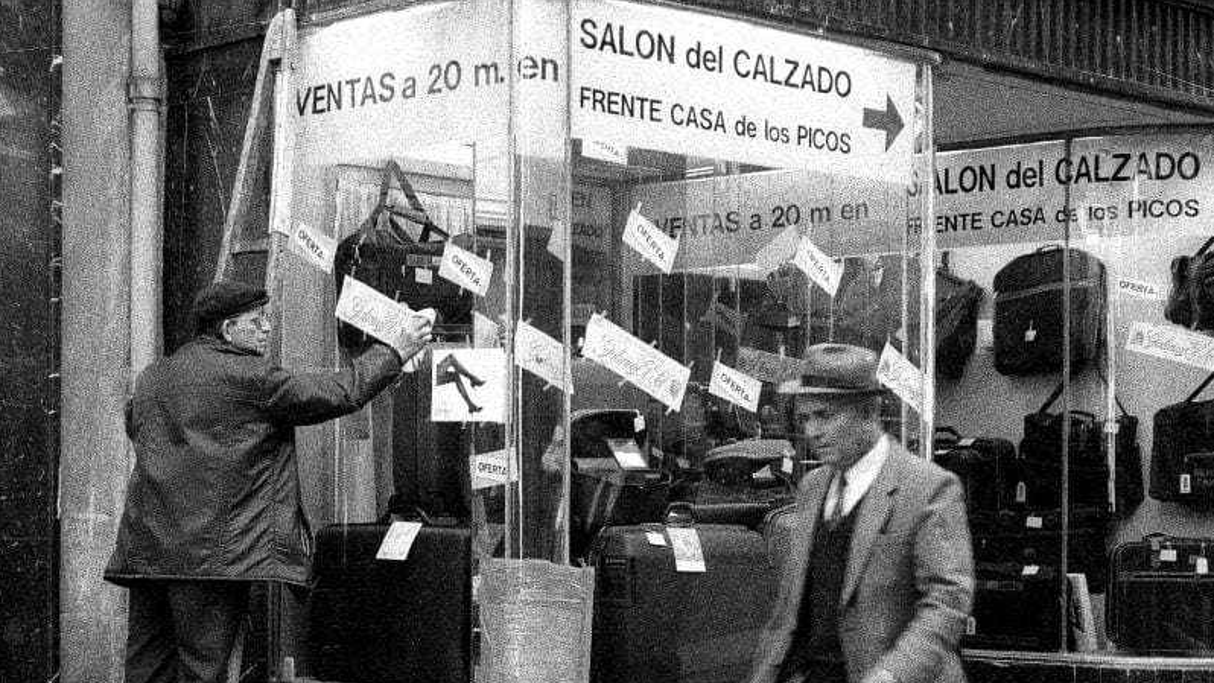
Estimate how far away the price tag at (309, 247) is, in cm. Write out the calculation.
Edge pixels: (288, 233), (334, 262)
True span ≈ 22.1 cm
Span in the image = √((334 − 288)² + (262 − 233)²) = 54 px
Focal length ≈ 1930 px
Depth = focal length × true span / span in the image = 1930 × 22.1 / 54 = 789.9 cm
